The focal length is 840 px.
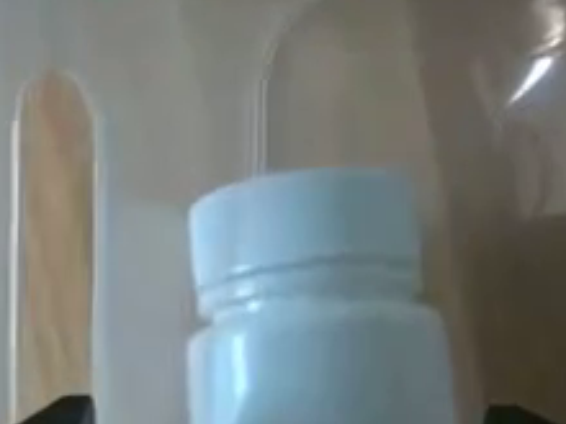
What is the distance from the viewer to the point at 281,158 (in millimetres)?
160

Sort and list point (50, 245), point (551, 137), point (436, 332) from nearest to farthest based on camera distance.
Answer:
point (436, 332) < point (551, 137) < point (50, 245)

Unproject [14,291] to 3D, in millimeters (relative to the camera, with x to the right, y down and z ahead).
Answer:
(-58, 17, 174)

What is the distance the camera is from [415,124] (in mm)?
154

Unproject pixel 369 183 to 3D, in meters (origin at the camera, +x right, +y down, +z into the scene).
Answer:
(0.012, -0.004, 0.123)

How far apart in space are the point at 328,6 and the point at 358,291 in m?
0.065

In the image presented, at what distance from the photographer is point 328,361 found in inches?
4.47

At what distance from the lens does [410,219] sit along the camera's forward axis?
126 mm

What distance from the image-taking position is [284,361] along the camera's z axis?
11.4 cm

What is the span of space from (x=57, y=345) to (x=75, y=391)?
0.010 m

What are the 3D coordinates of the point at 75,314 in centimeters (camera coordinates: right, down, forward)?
(-4.3, 2.1, 17.0)

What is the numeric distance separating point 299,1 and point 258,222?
2.28 inches

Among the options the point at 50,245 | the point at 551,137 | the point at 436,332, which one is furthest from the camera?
the point at 50,245

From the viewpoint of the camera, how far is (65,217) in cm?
17.2

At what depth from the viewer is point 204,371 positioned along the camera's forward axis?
12.2 centimetres

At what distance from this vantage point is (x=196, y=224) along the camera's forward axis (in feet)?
0.427

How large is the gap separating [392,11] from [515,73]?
2.5cm

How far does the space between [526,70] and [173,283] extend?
0.076m

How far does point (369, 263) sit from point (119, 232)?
0.067 m

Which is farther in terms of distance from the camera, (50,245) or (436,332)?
(50,245)

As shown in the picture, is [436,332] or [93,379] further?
[93,379]

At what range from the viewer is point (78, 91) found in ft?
0.569

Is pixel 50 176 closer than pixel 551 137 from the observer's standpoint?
No
